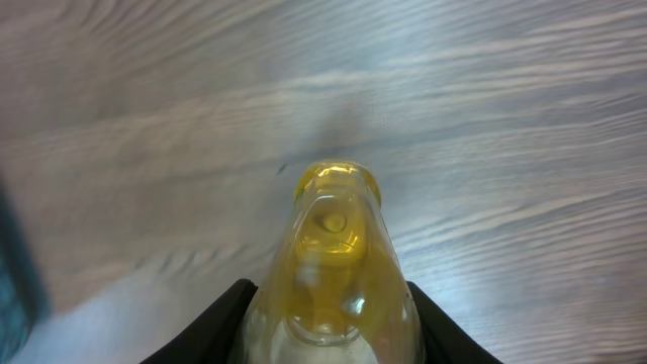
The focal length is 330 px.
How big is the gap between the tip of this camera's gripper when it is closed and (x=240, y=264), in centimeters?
30.4

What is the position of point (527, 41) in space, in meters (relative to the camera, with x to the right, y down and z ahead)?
(0.184, -0.128, 0.296)

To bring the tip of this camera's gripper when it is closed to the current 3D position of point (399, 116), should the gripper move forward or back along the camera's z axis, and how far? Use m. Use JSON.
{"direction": "forward", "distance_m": 0.227}

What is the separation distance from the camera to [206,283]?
387 millimetres

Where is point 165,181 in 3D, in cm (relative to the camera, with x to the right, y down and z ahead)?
(-17.7, -0.2, 36.2)

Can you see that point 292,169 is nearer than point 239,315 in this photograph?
No

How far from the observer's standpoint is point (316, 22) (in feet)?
1.019

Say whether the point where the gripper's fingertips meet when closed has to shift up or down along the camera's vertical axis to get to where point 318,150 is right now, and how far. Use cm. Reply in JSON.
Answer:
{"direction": "up", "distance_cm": 6.7}

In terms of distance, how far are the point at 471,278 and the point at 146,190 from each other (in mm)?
372

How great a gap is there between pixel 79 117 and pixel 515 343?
1.782ft

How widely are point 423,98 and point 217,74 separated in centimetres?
20.5

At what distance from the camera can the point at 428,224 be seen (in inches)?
13.56

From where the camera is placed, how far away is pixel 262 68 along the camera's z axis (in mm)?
325

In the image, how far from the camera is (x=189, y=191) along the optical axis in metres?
0.362

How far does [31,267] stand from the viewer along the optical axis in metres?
0.403

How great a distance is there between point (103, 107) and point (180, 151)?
0.312ft

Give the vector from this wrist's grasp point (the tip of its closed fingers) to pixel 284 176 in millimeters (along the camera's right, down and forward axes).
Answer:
(-42, -41, 252)

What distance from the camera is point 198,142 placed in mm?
349

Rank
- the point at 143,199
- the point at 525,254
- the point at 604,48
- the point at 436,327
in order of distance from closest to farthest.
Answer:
the point at 436,327
the point at 604,48
the point at 525,254
the point at 143,199

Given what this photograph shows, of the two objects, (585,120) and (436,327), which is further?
(585,120)

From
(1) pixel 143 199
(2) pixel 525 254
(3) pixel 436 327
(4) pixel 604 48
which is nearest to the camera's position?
(3) pixel 436 327

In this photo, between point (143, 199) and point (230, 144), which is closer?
point (230, 144)

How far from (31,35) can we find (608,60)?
56.5 cm

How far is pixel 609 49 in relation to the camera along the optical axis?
0.291 metres

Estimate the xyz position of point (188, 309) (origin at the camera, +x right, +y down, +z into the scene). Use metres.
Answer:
(-0.167, 0.155, 0.398)

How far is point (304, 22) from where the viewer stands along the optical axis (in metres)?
0.312

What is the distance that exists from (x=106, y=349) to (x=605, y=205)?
60.5 cm
